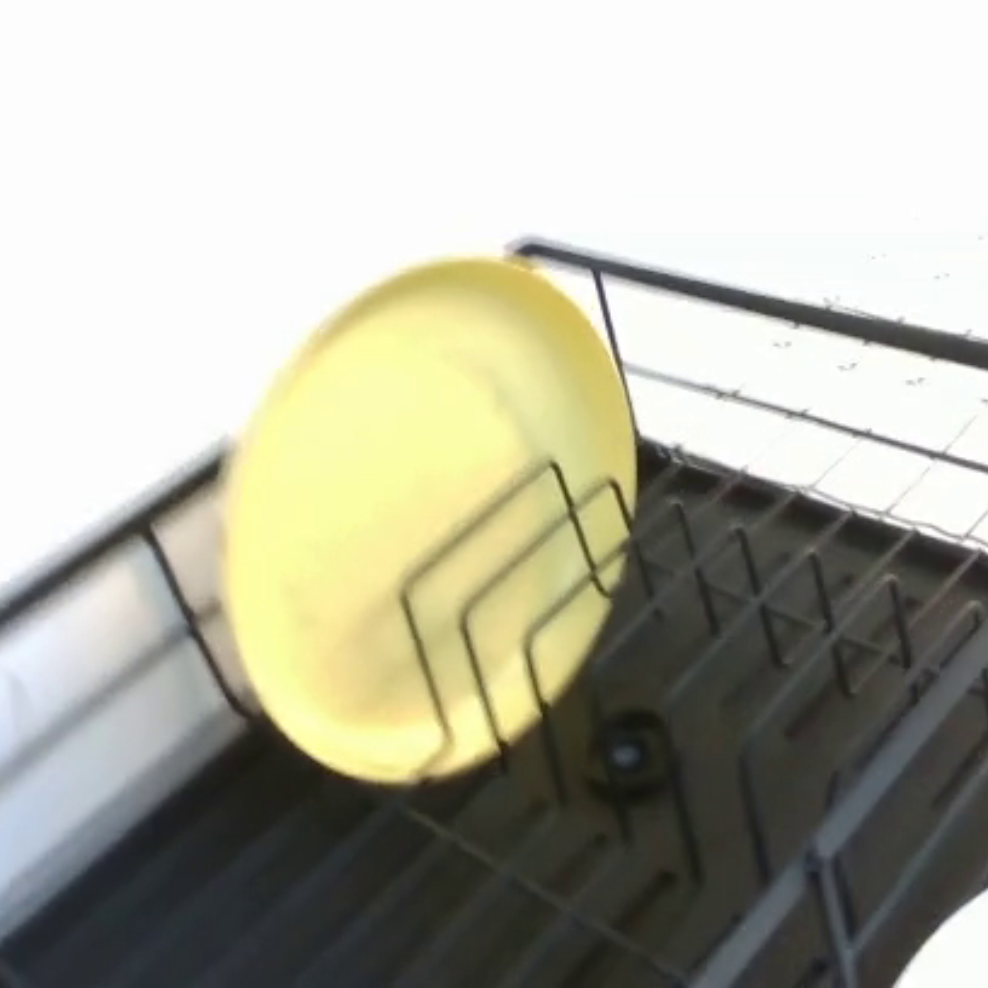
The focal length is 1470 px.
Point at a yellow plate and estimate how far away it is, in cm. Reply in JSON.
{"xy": [461, 376], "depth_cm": 54.1}
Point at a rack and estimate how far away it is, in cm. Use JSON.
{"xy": [814, 734], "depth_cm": 53.2}
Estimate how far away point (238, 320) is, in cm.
55.1
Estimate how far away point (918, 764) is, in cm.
51.4
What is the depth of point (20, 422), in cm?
49.5
